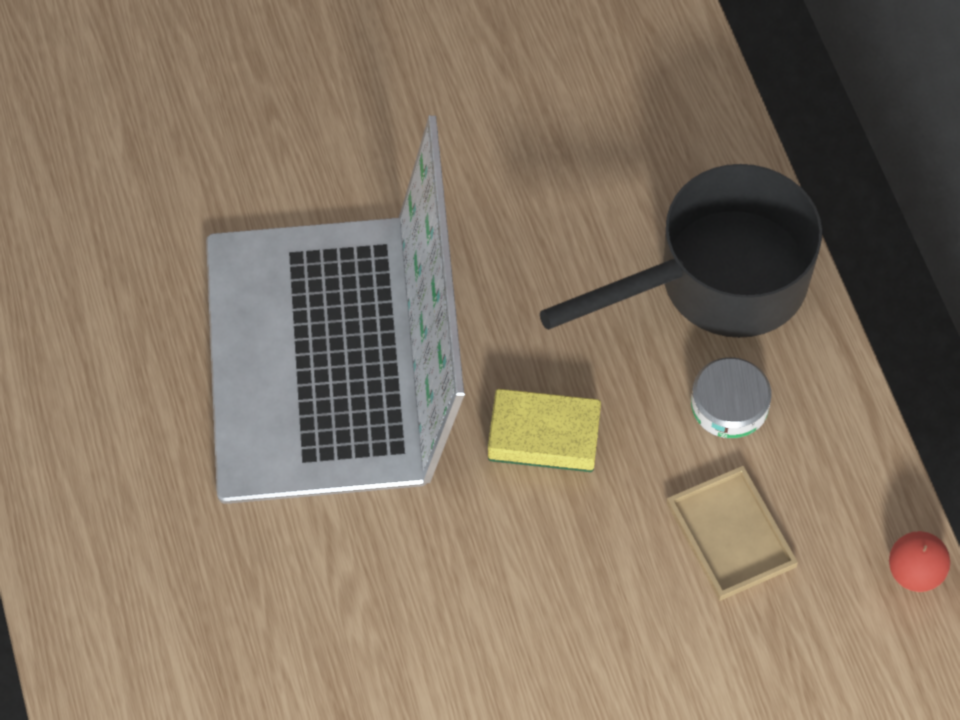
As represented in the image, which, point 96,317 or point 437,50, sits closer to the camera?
point 96,317

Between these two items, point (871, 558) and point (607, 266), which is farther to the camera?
point (607, 266)

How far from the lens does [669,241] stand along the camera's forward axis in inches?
95.87

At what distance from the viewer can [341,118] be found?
8.623 ft

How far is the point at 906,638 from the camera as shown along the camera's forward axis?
232.0 centimetres

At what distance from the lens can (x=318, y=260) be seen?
2524mm

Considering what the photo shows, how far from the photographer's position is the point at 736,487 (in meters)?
2.40

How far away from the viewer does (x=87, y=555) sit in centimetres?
237.3

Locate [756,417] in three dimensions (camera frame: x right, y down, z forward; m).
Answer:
(0.296, 0.062, 2.403)

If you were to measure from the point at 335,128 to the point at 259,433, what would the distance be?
408 mm

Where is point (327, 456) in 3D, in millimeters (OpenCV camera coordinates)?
(-164, 104, 2410)

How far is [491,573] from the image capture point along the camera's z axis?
7.739 feet

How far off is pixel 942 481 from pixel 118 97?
1.27m

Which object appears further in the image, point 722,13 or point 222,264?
point 722,13

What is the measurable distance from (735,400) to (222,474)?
1.824 feet

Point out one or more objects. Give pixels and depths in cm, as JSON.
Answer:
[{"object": "laptop", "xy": [335, 349], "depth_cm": 247.1}, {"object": "sponge", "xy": [544, 430], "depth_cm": 240.2}]

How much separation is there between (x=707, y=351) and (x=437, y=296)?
13.40 inches

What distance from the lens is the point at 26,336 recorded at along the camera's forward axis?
2.50 m
